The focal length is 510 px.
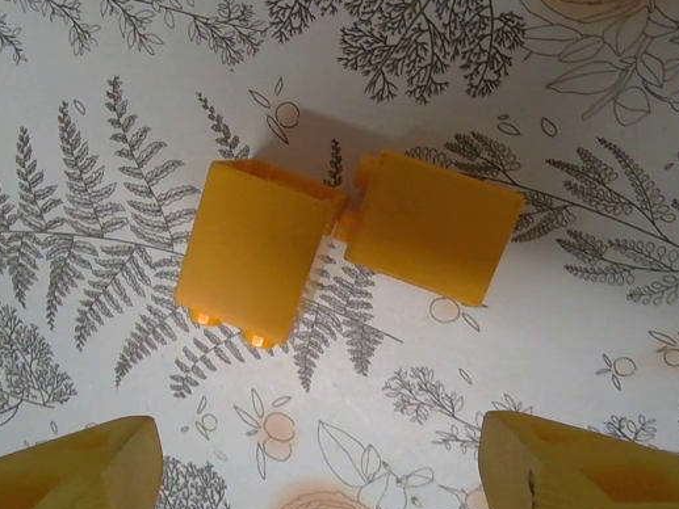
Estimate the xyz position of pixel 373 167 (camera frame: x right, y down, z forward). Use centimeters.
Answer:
(0.9, -2.3, 13.5)

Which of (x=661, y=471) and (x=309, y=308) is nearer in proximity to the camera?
(x=661, y=471)

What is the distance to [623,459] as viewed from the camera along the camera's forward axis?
0.243ft

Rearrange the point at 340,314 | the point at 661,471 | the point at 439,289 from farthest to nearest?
the point at 340,314
the point at 439,289
the point at 661,471

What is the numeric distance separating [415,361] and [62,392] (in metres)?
0.126

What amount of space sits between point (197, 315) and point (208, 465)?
0.071 meters

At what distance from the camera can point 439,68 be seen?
0.460 ft

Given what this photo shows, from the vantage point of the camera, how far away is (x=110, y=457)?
0.074 m

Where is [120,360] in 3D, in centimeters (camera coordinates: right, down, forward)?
(-7.6, 3.6, 17.3)

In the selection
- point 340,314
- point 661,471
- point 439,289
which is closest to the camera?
point 661,471

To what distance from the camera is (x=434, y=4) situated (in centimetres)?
13.7

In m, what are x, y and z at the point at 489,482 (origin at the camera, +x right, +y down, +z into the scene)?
(0.026, 0.040, 0.092)

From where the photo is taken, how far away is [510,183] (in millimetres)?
144

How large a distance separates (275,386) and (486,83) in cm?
11.1

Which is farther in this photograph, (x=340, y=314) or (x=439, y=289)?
(x=340, y=314)

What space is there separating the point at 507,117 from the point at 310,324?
8.3 cm

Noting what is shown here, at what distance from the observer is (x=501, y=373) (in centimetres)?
15.5

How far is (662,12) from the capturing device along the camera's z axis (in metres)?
0.130

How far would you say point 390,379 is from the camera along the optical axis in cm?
16.0

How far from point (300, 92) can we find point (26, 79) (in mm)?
91

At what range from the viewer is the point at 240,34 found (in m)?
0.146

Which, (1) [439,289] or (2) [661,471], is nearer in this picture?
(2) [661,471]

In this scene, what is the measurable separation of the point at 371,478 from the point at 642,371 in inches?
3.44
